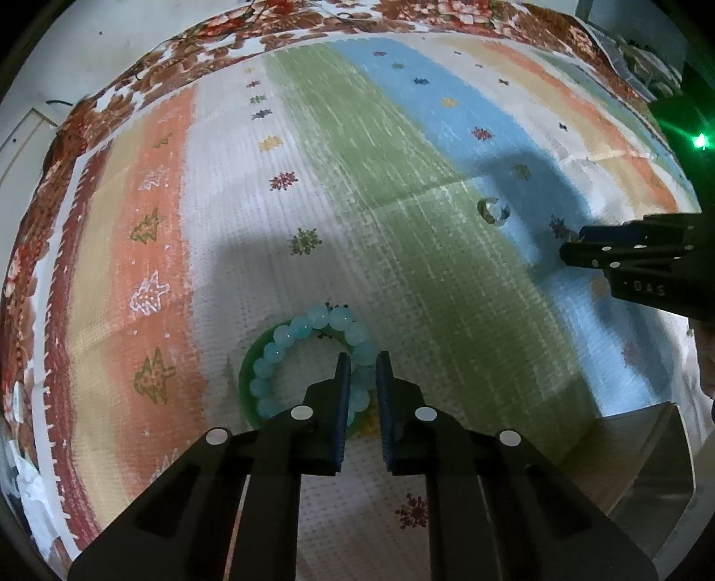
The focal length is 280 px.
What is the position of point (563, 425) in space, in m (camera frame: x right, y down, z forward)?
(0.125, 0.081, 0.123)

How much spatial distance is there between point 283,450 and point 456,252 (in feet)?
0.487

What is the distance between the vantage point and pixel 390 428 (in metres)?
0.074

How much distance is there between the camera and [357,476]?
0.391ft

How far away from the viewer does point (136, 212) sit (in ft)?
0.639

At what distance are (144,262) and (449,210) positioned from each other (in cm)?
24.4

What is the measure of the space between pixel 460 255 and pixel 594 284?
117mm

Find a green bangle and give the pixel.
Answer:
[245,380]

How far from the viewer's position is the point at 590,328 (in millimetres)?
143

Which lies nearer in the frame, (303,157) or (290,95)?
(303,157)

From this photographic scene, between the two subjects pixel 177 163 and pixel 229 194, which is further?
pixel 177 163

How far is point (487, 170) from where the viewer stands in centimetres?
19.4

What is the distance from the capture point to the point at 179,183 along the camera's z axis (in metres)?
0.202

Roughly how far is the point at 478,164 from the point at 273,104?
0.226 m

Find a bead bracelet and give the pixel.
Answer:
(309, 326)

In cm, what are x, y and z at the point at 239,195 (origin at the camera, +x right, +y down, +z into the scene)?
(-9.6, -7.8, 19.0)

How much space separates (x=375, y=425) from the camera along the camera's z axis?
131mm

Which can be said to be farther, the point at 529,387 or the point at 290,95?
the point at 290,95

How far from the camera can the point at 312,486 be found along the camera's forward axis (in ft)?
0.381
